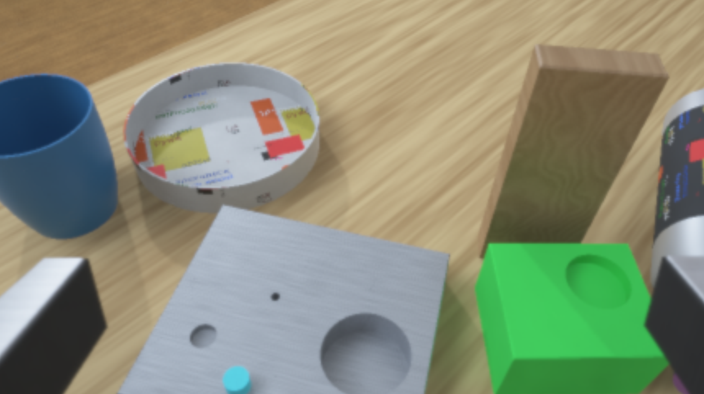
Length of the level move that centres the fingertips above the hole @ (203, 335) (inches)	3
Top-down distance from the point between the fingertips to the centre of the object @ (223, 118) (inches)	8
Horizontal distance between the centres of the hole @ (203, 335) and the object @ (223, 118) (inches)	5
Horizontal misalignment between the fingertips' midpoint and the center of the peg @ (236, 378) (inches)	2
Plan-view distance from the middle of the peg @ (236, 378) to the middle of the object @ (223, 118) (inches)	6
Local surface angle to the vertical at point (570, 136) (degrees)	0
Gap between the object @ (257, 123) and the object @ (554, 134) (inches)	4
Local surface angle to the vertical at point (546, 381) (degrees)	0
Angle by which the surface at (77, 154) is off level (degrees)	89
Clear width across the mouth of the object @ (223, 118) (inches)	4
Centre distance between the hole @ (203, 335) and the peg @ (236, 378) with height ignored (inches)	1
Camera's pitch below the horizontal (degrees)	48
